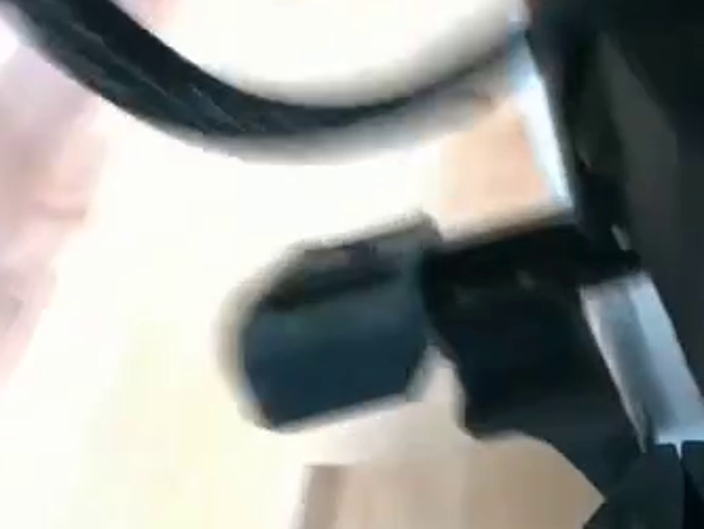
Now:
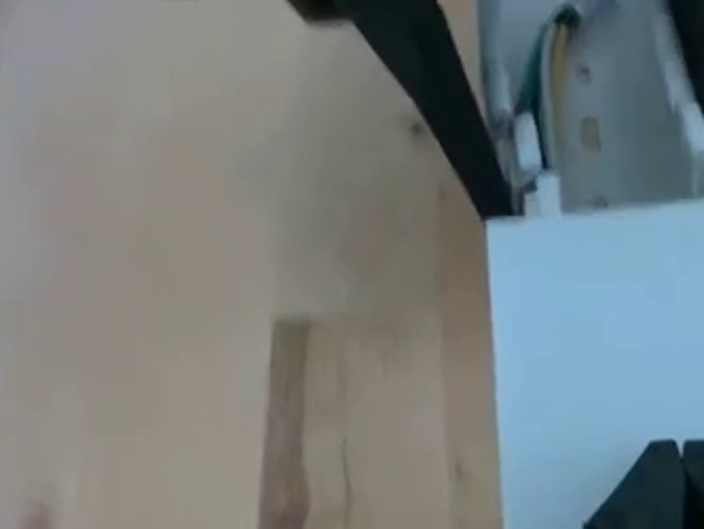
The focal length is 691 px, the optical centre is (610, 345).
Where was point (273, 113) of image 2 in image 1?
hidden
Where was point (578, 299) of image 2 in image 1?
out of view
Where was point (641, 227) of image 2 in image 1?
hidden
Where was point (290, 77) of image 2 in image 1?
hidden
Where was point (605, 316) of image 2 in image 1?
out of view
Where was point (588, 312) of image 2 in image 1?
out of view
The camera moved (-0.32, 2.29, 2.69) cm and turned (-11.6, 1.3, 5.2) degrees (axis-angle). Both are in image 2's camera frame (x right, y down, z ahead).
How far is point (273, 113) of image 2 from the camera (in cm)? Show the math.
Match in image 1: hidden, so can't triangulate
Depth ~ 17.7 cm
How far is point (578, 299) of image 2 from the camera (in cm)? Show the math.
Match in image 1: out of view, so can't triangulate
Depth ~ 11.9 cm
